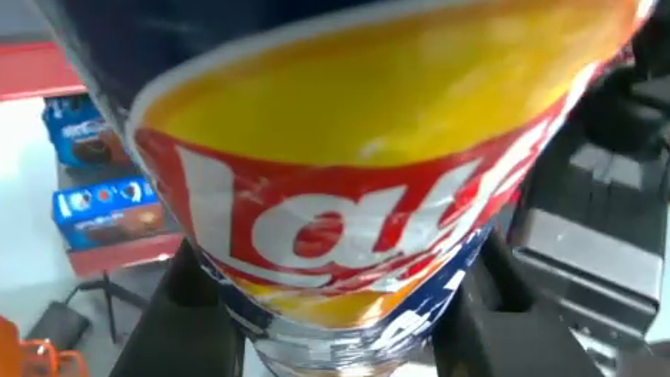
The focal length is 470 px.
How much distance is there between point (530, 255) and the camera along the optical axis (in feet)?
1.588

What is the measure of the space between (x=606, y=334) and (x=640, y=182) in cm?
17.9

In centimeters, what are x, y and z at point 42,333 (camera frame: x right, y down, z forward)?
(-64.8, 32.0, 97.1)

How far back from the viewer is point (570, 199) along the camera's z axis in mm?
521

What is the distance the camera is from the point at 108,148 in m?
0.656

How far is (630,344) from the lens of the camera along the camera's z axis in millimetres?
468

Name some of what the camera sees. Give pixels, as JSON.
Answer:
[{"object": "can", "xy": [367, 169]}]

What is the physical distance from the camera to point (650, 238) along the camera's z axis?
511 millimetres

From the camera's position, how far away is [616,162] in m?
0.549

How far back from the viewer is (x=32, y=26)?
31.8 cm

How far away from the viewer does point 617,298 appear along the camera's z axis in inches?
18.85

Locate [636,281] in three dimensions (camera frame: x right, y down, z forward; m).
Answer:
(0.297, 0.092, 0.485)
